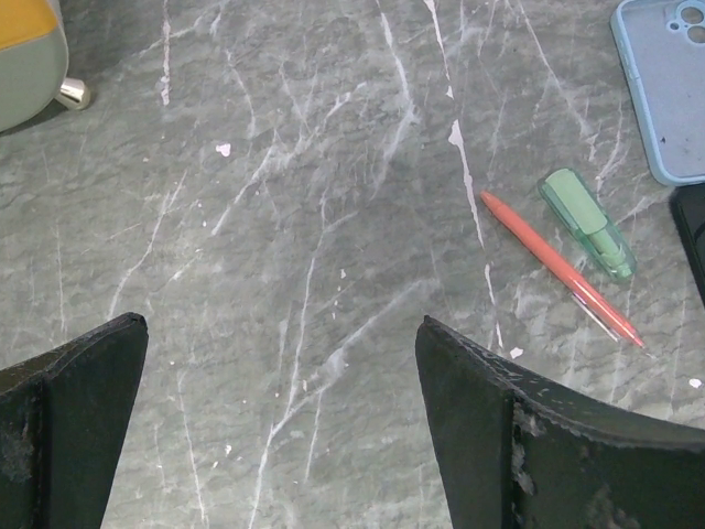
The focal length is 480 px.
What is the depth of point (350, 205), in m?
0.353
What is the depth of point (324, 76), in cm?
37.9
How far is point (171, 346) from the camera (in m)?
0.342
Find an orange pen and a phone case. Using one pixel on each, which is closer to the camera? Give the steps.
Orange pen: at (590, 298), depth ≈ 31.4 cm
Phone case: at (687, 74), depth ≈ 34.8 cm
Depths: 31.4 < 34.8
Closer: orange pen
